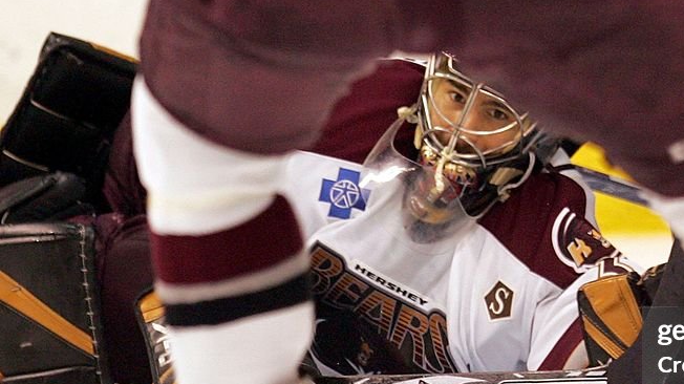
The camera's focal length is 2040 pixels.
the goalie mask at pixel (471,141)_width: 0.20 meters.
